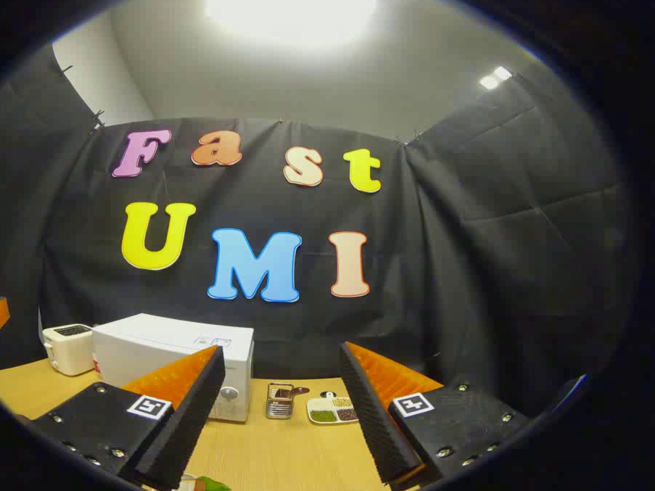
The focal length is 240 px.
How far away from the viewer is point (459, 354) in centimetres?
69.2

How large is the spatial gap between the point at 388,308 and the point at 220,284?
0.694 metres

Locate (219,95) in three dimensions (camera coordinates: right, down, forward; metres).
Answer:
(-1.031, -1.847, 1.780)

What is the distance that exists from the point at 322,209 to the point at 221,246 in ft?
1.486

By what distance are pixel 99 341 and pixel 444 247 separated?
120.4 centimetres

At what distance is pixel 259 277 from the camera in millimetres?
836

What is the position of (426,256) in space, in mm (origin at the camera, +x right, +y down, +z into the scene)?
(446, 52, 976)

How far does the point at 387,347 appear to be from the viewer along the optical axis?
0.887 m

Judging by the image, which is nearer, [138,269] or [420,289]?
[138,269]

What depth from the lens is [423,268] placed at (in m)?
0.972

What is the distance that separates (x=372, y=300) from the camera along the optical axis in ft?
3.085

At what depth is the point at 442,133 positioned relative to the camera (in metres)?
0.891

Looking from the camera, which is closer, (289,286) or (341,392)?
(341,392)

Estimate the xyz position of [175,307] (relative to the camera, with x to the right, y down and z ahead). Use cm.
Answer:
(-55.3, 26.4, 69.7)

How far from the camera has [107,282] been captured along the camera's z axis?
603mm

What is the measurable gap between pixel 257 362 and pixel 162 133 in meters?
1.276

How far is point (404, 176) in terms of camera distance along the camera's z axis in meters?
1.124

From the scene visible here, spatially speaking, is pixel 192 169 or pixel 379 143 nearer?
pixel 192 169

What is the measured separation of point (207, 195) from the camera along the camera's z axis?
831mm

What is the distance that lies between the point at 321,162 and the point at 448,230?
672 millimetres

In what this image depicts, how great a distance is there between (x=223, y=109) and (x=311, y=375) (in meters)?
2.842
